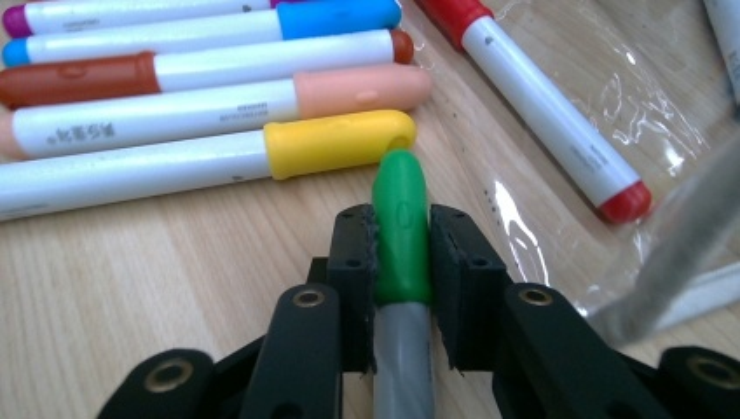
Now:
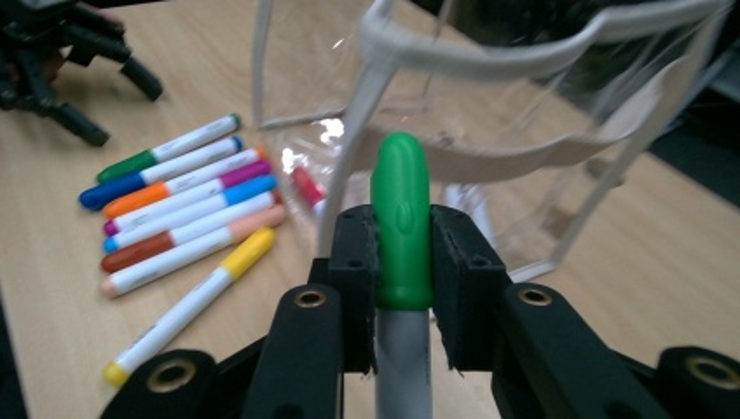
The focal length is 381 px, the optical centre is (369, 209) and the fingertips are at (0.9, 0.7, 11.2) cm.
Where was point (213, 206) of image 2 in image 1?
[257, 33]
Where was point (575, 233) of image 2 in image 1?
out of view
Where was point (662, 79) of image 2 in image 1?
out of view
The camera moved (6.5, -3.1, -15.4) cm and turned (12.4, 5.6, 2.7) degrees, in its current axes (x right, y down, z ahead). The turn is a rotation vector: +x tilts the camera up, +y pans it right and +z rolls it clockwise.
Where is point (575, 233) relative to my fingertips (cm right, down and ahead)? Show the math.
In image 1: out of view, so can't triangulate
Estimated depth ≈ 29.4 cm
Right of the camera = (x − centre x) × depth ÷ focal length = (575 − 369) × 29.4 ÷ 381 = 15.9 cm
Down from the camera = (y − centre y) × depth ÷ focal length = (233 − 209) × 29.4 ÷ 381 = 1.9 cm
From the fingertips = (right, down, depth) − fingertips = (15.9, 1.9, 29.4) − (0.9, 0.7, 11.2) = (15.0, 1.2, 18.2) cm
Would closing now pinch that exact spot? no
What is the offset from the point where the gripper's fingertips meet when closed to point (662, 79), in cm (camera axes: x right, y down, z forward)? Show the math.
In image 1: out of view, so can't triangulate
Estimated depth ≈ 18.4 cm
Right of the camera ≈ 14.3 cm
Down from the camera ≈ -6.4 cm
From the fingertips = (right, down, depth) − fingertips = (14.3, -6.4, 18.4) − (0.9, 0.7, 11.2) = (13.4, -7.1, 7.2) cm
Would closing now pinch that exact spot? no
